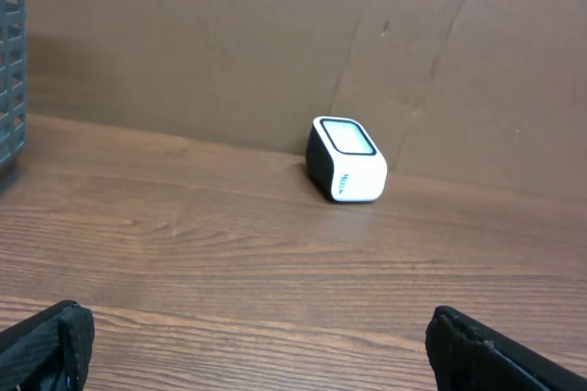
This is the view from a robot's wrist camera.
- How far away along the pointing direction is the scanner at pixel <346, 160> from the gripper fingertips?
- approx. 38.4cm
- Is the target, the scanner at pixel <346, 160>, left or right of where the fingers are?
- right
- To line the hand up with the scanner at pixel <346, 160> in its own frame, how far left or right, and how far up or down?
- right 12.2cm, then down 9.6cm
